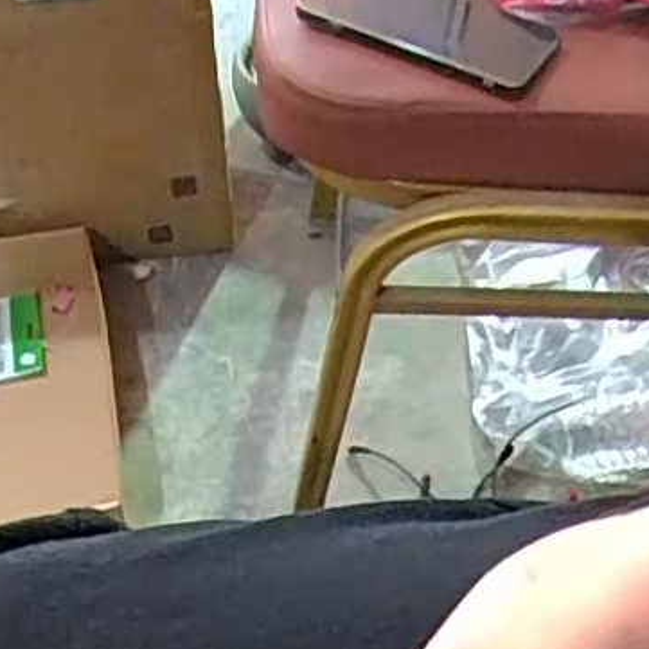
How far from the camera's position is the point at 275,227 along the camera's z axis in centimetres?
131.0

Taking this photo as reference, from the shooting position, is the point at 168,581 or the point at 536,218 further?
the point at 536,218

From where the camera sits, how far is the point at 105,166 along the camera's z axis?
115.0 cm

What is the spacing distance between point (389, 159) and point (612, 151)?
0.478 ft

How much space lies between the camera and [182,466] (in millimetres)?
1035

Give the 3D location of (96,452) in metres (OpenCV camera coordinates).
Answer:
(-0.241, 0.135, 1.113)

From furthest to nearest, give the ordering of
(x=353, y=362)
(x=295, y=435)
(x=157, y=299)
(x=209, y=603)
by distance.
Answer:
(x=157, y=299), (x=295, y=435), (x=353, y=362), (x=209, y=603)

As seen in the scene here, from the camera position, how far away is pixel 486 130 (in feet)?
2.097

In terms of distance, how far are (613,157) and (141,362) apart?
0.662 metres

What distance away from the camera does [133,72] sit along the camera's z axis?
105.0 centimetres

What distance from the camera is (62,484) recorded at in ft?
3.621

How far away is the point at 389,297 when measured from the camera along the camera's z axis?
73.2 centimetres

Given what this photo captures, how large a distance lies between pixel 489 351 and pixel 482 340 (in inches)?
0.62

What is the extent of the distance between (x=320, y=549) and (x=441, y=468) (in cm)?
65.9

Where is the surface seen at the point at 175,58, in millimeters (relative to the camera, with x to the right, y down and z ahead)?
(-151, -271, 1042)

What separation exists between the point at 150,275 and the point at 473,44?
21.91 inches

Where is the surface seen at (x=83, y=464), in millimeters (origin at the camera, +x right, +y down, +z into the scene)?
(-253, 147, 1109)

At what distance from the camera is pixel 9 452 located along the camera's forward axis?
1084mm

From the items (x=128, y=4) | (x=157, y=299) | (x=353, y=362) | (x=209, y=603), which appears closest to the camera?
(x=209, y=603)

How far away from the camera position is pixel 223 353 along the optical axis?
1160mm

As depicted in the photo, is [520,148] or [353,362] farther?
[353,362]

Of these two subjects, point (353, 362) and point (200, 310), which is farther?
point (200, 310)

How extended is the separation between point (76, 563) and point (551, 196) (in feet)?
1.408
